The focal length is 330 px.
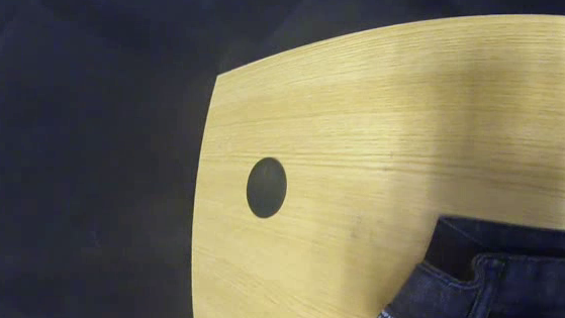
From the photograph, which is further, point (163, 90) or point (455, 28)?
point (163, 90)

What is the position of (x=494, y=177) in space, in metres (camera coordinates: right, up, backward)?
(0.110, -0.006, -0.145)

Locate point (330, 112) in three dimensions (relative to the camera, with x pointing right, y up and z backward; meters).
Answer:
(0.034, 0.040, -0.241)

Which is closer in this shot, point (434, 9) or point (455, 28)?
point (455, 28)

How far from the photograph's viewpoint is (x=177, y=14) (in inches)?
11.46

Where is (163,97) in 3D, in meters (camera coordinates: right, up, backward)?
(-0.118, 0.073, -0.301)

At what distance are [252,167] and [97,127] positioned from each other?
0.15 m

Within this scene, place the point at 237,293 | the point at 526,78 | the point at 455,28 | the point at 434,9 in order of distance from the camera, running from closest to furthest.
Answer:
the point at 526,78 < the point at 455,28 < the point at 237,293 < the point at 434,9

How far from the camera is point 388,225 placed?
18.4cm

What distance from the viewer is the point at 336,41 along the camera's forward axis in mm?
257

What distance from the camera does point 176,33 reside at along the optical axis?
0.977ft

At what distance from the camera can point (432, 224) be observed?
164mm

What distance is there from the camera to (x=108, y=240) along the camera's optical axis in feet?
0.85

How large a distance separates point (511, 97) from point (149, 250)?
1.057 ft

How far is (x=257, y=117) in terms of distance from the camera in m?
0.31

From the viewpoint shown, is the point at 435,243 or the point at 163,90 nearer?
the point at 435,243

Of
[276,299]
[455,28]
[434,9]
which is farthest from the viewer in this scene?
[434,9]

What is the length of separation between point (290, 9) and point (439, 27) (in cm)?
23.2

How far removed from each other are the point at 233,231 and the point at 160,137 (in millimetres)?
126

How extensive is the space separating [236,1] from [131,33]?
12.0 centimetres

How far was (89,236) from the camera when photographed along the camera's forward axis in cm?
24.6

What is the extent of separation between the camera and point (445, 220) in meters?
0.16

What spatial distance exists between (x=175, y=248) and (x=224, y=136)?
0.452 ft
